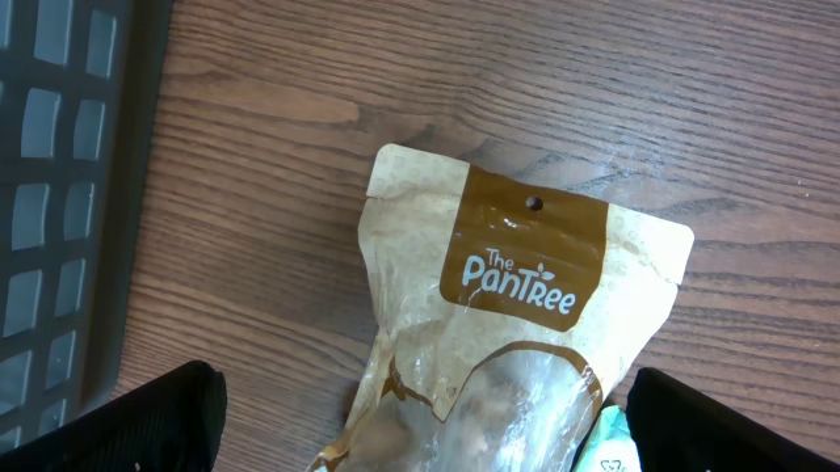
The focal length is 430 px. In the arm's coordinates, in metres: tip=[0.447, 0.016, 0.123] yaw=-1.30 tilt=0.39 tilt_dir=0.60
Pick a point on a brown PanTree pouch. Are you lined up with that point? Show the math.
Brown PanTree pouch: at (526, 274)
Where the gripper would land: (447, 298)
Gap right in the image ≈ 0.034 m
Gap up in the image ≈ 0.010 m
Image right, in the arm's axes = (cos(yaw), sin(yaw)) = (cos(-1.30), sin(-1.30)) = (0.267, -0.964)
Image up, in the arm's axes = (-sin(yaw), cos(yaw)) = (0.964, 0.267)
Move = gap right × image right + gap up × image up = 0.034 × (0.267, -0.964) + 0.010 × (0.964, 0.267) = (0.019, -0.030) m
Target = tip + move = (0.447, 0.016) + (0.019, -0.030) = (0.466, -0.014) m
Length of the move = √(0.019² + (-0.030)²) = 0.036 m
Lined up (within 0.02 m)? 0.036 ≥ 0.02, so no
